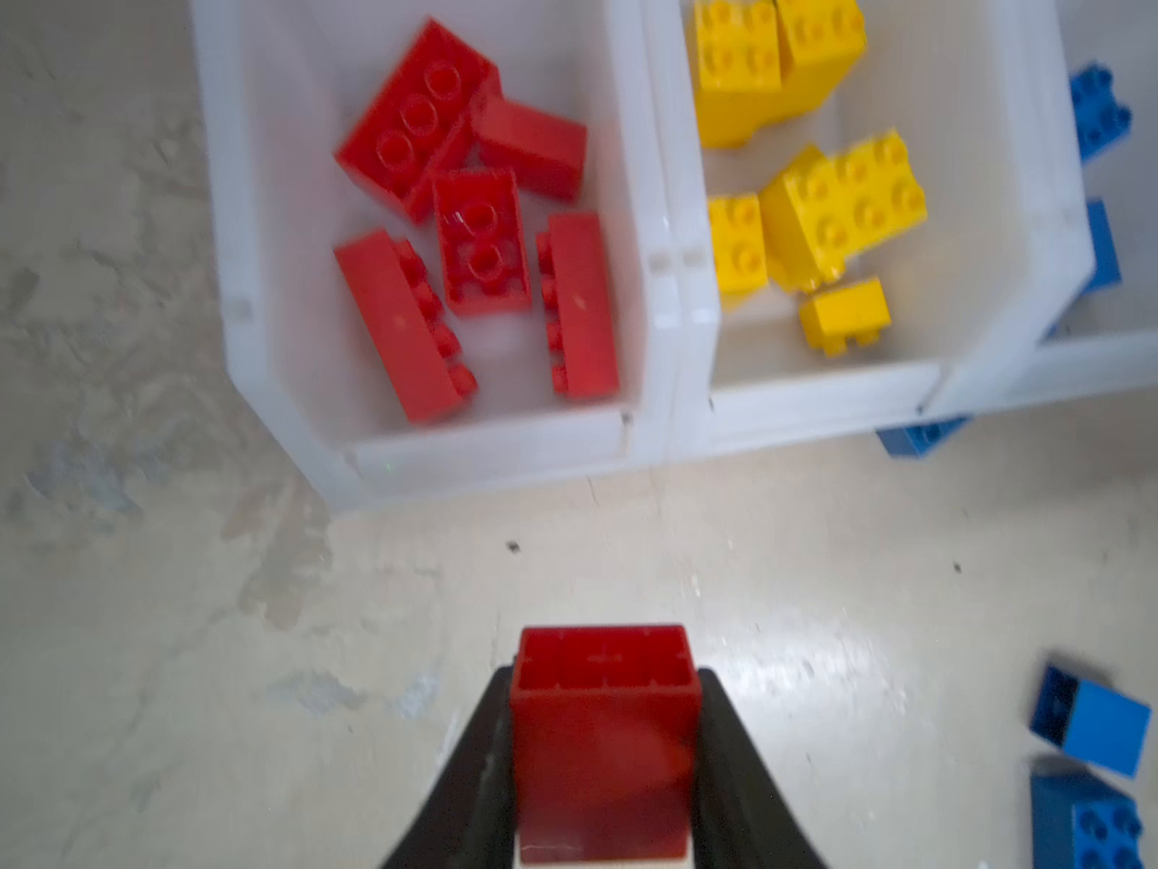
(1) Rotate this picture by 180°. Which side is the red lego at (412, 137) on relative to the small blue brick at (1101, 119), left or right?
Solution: right
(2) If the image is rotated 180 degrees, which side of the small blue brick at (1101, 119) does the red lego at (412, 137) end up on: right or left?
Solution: right
